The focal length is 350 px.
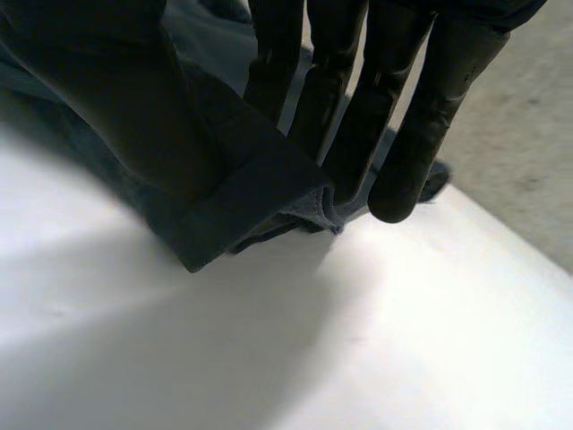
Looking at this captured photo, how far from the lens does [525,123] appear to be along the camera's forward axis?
535mm

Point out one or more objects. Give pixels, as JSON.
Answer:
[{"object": "folded hem", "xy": [260, 196]}]

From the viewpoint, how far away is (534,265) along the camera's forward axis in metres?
0.439

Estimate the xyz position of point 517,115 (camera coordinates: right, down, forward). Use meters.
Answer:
(0.362, -0.150, 0.541)

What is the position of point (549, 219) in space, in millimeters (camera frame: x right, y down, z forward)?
(404, 12, 530)

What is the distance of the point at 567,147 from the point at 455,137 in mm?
153

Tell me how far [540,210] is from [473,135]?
15.3cm

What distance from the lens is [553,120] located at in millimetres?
515

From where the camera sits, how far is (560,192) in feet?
1.704

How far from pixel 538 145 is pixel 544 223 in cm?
11.9

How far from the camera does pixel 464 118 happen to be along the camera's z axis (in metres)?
0.585

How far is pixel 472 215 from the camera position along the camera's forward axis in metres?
0.482

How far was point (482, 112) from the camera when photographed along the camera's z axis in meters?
0.569

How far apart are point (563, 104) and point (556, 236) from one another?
19.3 cm

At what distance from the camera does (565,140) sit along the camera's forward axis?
0.509 meters
